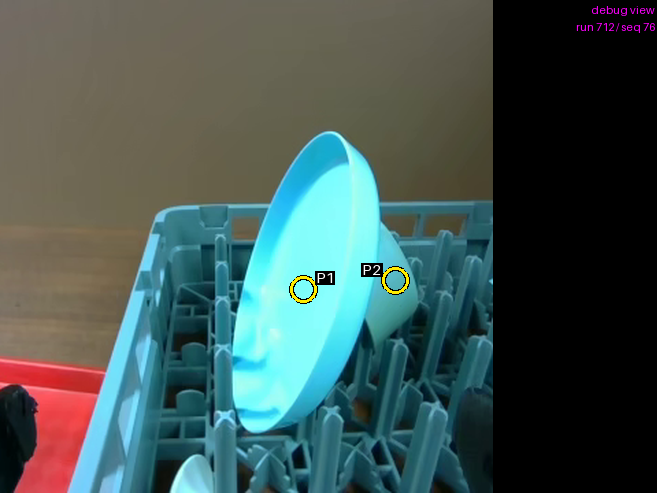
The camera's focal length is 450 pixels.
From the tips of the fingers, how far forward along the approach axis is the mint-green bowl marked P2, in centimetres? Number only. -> 20.3
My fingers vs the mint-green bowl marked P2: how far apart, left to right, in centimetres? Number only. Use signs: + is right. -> +10.5
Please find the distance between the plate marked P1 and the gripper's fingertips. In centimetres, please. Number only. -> 23.0
